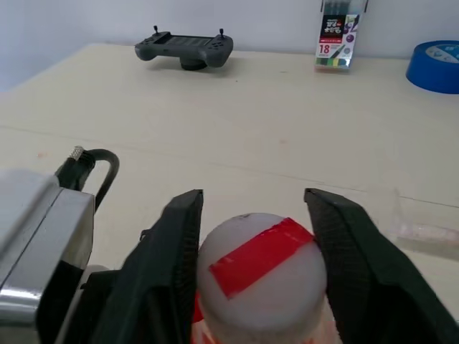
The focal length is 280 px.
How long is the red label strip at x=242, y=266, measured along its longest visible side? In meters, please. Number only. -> 0.03
